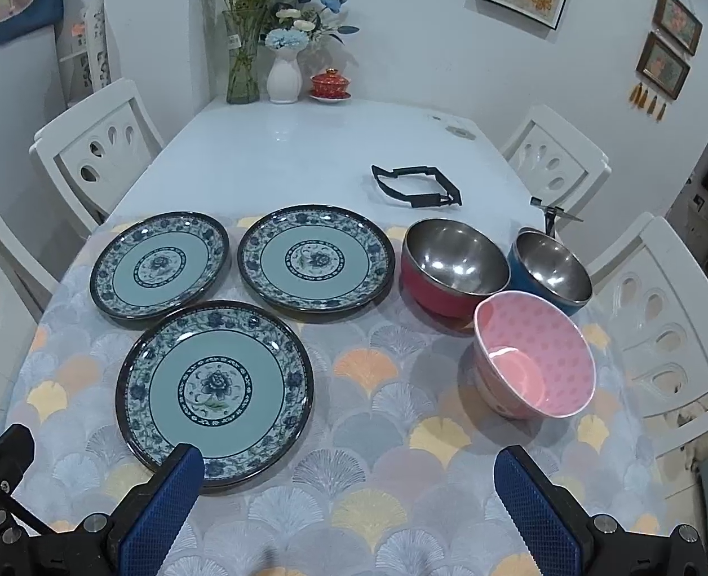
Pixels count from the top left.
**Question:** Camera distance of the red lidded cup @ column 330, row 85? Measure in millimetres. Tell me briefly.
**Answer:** Along the camera's viewing axis, the red lidded cup @ column 330, row 85 is 818 mm out.

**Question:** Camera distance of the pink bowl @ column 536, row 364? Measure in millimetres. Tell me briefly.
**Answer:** Along the camera's viewing axis, the pink bowl @ column 536, row 364 is 339 mm out.

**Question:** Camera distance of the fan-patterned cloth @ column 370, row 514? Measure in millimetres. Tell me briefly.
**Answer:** Along the camera's viewing axis, the fan-patterned cloth @ column 370, row 514 is 222 mm out.

